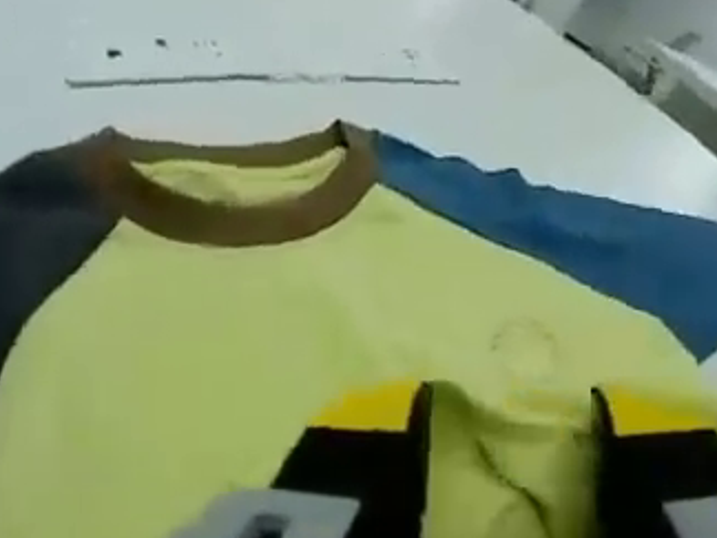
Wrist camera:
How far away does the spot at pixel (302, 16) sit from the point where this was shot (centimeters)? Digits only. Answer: 34.6
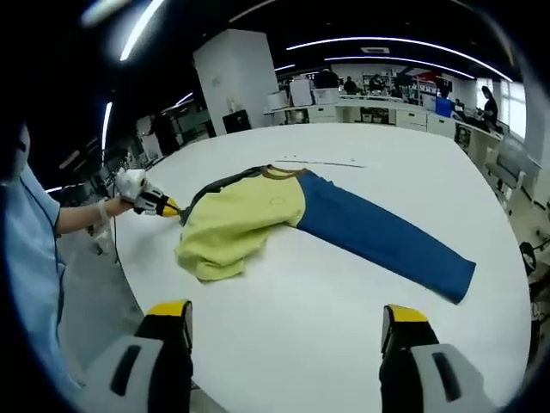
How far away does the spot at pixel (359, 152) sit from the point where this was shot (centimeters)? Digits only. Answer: 53.1
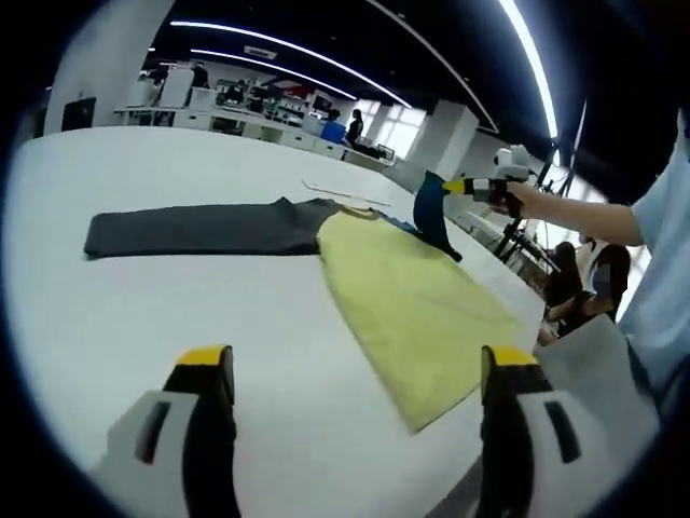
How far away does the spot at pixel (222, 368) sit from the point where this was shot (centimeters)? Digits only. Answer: 7.6
